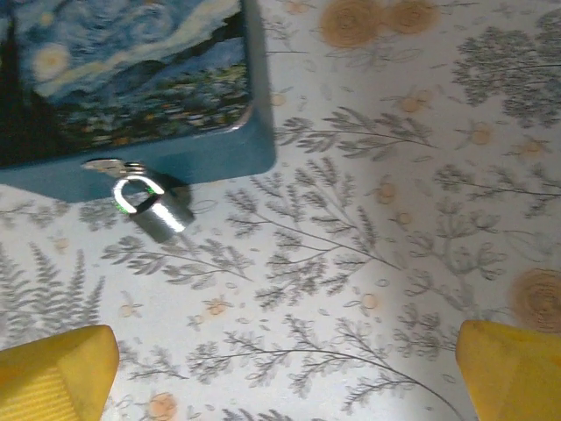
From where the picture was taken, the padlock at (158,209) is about 21.2 cm away.
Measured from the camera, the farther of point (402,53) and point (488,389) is point (402,53).
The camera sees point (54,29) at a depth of 19.3 cm.
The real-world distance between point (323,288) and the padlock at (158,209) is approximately 11.4 cm.
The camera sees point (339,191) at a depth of 22.2 cm.
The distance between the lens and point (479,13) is 23.0 cm.
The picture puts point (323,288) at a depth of 21.1 cm.
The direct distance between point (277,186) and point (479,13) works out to 18.1 cm.
